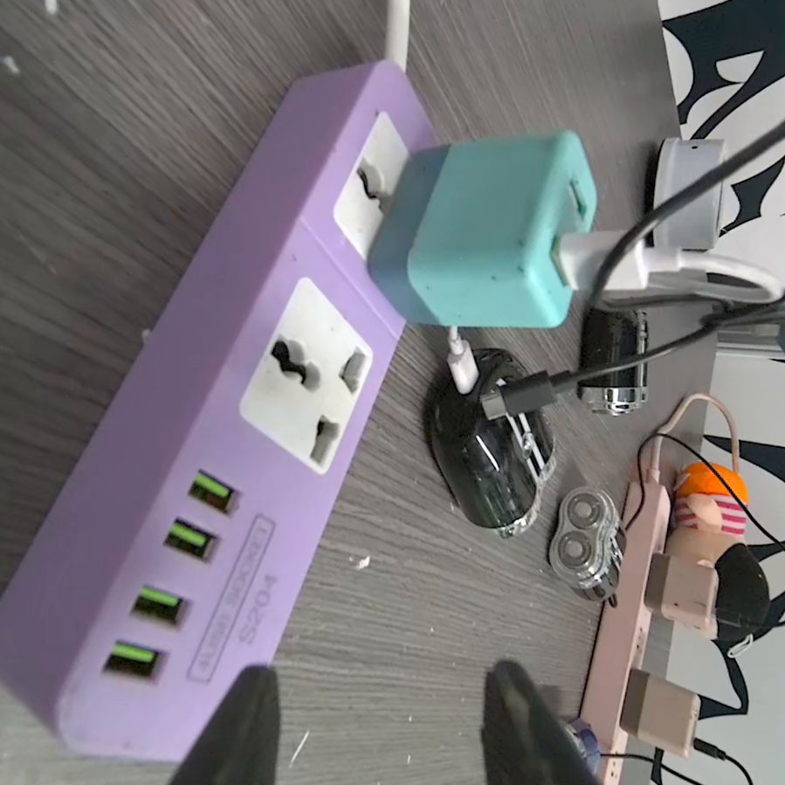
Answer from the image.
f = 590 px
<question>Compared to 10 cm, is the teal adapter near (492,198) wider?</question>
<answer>No.</answer>
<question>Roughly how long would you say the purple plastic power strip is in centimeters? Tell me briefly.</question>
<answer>I make the purple plastic power strip about 15.5 cm.</answer>
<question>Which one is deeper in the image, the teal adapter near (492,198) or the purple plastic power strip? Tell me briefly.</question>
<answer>The teal adapter is the more distant one.</answer>
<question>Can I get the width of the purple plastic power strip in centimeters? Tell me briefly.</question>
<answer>Maybe 5.5 cm.</answer>
